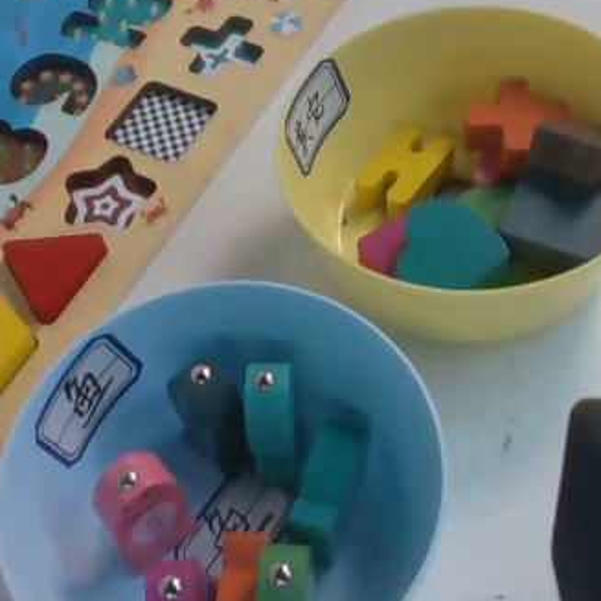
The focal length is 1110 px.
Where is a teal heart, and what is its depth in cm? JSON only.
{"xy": [453, 250], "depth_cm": 34.1}
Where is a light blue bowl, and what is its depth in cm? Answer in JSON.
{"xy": [74, 587], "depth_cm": 29.9}
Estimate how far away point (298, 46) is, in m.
0.436
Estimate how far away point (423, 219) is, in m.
0.351
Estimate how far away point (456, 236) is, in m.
0.344
